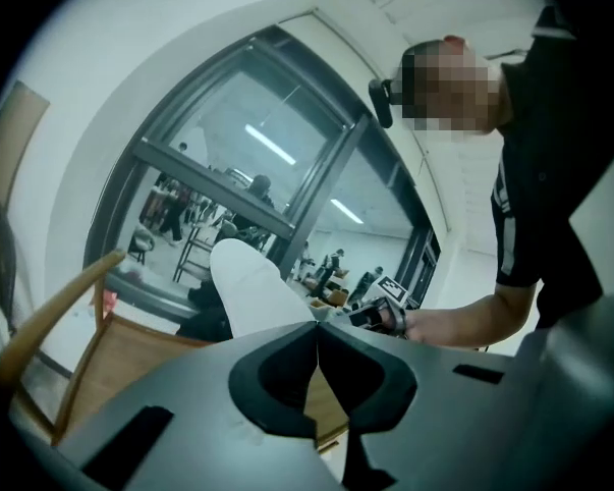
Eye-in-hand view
How much deeper does the spot at pixel (421, 277) sit in the image than the spot at pixel (201, 290)? Roughly is fine. Tell me briefly. -> By about 1364 millimeters.
In this image, which is closer: the spot at pixel (178, 291) or the spot at pixel (455, 267)? Tell me briefly. -> Going with the spot at pixel (178, 291).
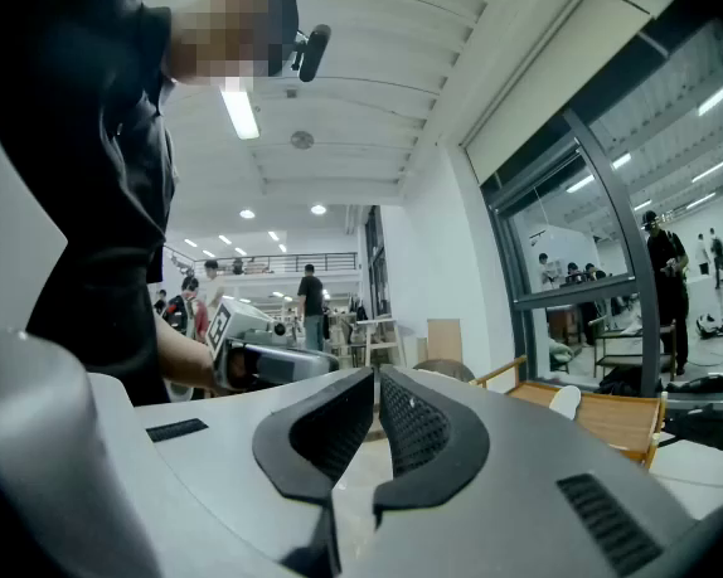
How much deeper does the spot at pixel (444, 263) sit in the image than the spot at pixel (452, 174)? Roughly is fine. Tell me briefly. -> By about 318 millimeters.
In this image, which is closer: the spot at pixel (431, 125) or the spot at pixel (504, 115)? Tell me briefly. -> Going with the spot at pixel (504, 115).
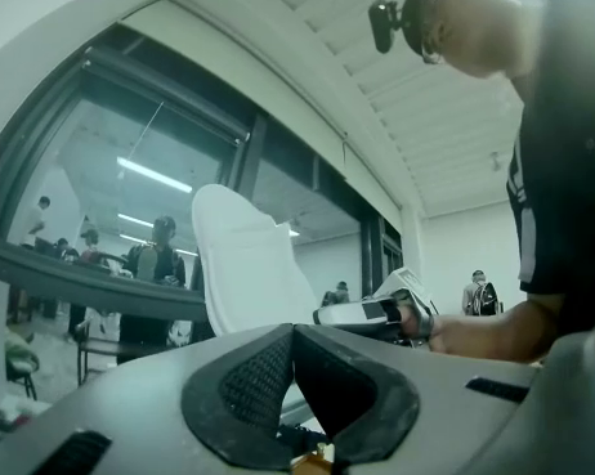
How much deeper does the spot at pixel (426, 218) sit in the image than the spot at pixel (394, 213)? Roughly is fine. Tell me briefly. -> By about 639 millimeters.
In this image, which is closer: the spot at pixel (464, 204) or the spot at pixel (357, 214)? Tell me briefly. -> Going with the spot at pixel (357, 214).
